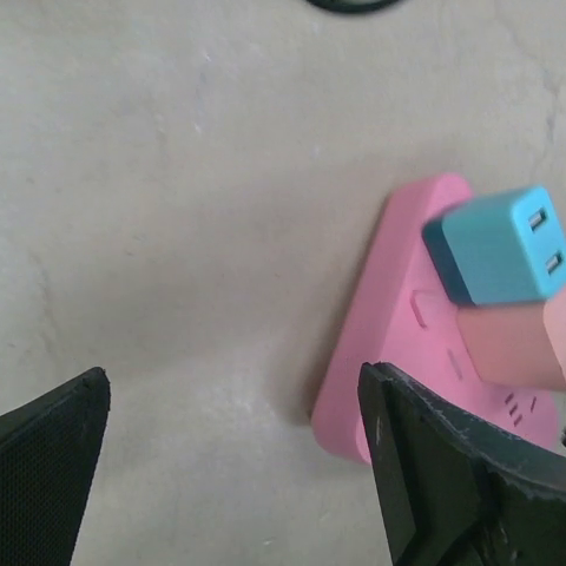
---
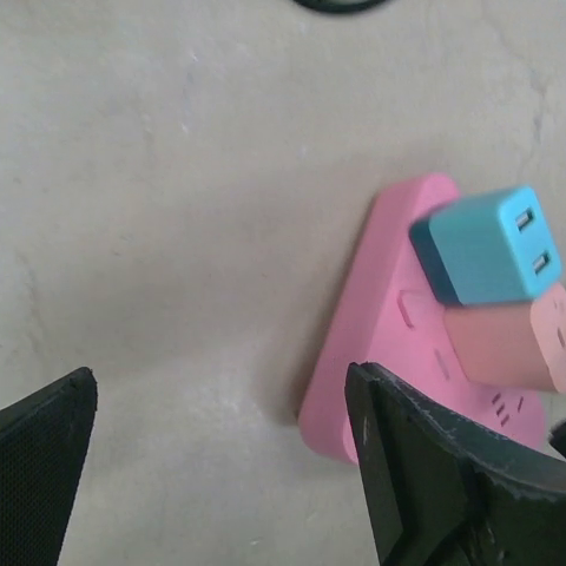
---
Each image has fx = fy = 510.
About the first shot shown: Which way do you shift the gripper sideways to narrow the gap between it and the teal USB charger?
right

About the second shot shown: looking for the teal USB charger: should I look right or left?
right

